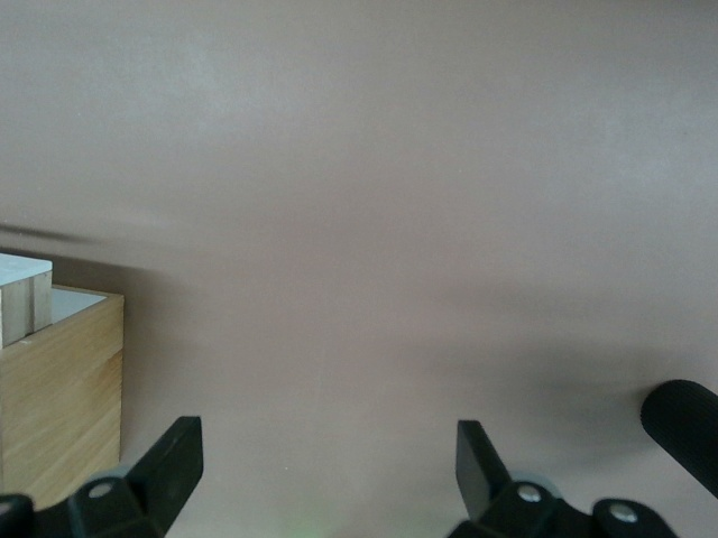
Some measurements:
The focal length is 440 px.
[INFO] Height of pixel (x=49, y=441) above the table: 13.9 cm
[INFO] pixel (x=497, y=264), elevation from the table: 0.0 cm
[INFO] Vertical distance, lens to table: 53.1 cm
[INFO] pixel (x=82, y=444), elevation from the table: 8.4 cm
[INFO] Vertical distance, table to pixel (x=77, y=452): 9.4 cm
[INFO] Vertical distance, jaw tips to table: 38.6 cm
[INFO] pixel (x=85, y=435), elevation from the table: 7.9 cm
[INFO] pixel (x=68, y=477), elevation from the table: 11.0 cm
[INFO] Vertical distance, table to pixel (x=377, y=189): 0.0 cm
